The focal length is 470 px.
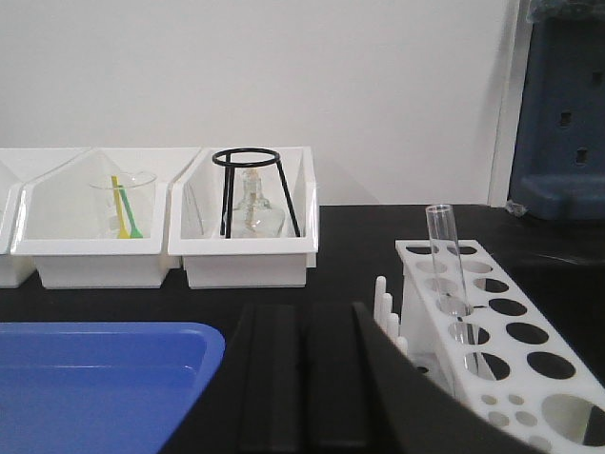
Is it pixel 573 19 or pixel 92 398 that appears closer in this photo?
pixel 92 398

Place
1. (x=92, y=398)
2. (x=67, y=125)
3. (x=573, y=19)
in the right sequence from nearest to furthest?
(x=92, y=398) → (x=573, y=19) → (x=67, y=125)

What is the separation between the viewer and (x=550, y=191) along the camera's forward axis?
2.185 feet

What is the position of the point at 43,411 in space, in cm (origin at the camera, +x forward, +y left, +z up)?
(35.5, 19.3, -13.8)

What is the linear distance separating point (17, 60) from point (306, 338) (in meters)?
0.773

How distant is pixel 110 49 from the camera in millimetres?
682

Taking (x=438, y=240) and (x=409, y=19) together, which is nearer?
(x=438, y=240)

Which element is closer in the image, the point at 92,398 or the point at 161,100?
the point at 92,398

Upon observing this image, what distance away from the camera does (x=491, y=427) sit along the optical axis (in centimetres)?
6.8

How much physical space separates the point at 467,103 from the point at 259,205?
1.208ft

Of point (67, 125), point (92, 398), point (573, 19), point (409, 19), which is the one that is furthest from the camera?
point (67, 125)

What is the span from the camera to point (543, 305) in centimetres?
49.7

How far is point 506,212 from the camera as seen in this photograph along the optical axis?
0.728 m

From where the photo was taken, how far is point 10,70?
69.3cm

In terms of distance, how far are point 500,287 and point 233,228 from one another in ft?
1.049

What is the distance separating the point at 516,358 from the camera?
260 mm

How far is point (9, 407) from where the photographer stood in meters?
0.360

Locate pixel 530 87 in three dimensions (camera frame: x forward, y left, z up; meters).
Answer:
(0.681, -0.331, 0.204)

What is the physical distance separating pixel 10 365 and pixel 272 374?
0.406 metres

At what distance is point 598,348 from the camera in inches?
16.83

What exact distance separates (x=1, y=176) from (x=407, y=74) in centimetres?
61.1

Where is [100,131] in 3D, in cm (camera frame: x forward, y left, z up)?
(72.9, 31.4, 14.9)

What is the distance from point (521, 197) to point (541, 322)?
18.38 inches
